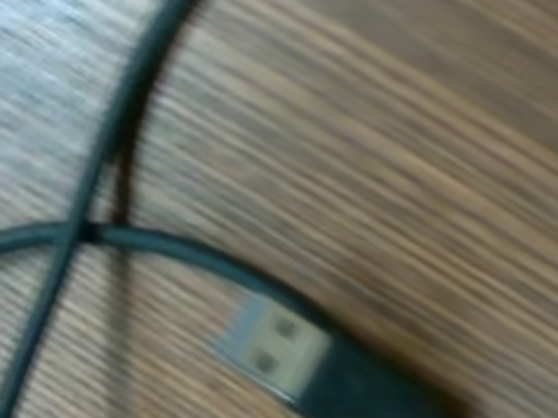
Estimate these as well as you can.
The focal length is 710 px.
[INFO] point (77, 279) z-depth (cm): 13.2
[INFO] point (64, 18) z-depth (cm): 13.1
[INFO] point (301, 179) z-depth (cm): 12.3
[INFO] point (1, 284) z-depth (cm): 13.5
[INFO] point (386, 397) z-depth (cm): 11.8
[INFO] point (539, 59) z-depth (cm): 11.5
